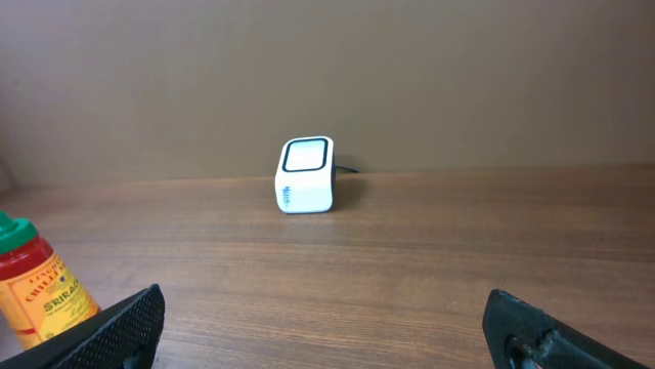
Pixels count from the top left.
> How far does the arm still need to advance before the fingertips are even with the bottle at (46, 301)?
13.1 centimeters
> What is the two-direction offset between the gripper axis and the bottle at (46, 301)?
22.8 centimeters left; 12.9 centimeters down
